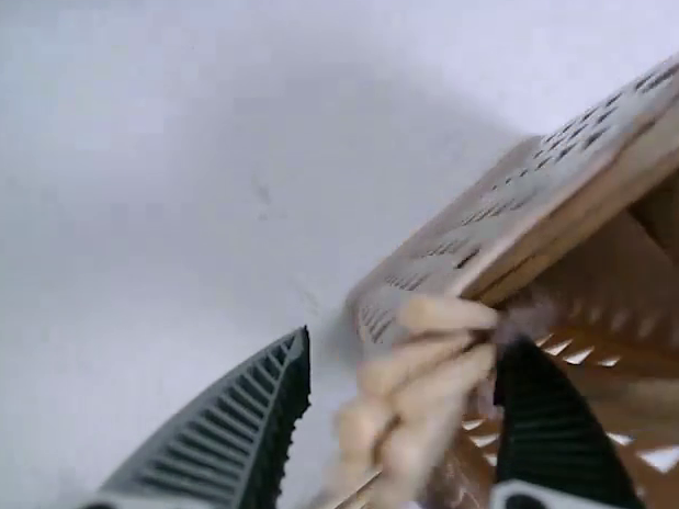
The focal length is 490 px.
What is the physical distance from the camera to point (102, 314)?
0.808 feet

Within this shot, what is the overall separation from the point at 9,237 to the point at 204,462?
219 millimetres

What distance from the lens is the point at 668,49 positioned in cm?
26.1

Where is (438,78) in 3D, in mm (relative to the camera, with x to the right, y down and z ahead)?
(51, -91, 257)

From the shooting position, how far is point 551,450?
0.085m

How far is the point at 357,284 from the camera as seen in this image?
0.249 meters

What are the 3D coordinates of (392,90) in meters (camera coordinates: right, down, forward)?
(0.027, -0.084, 0.255)

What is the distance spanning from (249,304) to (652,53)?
24.7cm

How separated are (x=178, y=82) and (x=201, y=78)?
0.039ft

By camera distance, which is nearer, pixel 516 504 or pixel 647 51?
pixel 516 504

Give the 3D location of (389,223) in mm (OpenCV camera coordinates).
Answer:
(25, -16, 250)

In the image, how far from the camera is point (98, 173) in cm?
24.9

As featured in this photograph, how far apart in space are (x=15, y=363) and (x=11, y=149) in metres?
0.107

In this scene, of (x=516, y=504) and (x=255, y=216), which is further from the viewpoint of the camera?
(x=255, y=216)

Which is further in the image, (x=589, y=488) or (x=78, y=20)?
(x=78, y=20)

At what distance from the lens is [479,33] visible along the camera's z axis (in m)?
0.261

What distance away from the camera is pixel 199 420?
3.71 inches

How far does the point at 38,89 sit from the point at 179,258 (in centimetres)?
11.2

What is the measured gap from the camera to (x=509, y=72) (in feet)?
0.852

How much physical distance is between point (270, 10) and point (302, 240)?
0.121 m

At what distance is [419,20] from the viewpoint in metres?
0.260
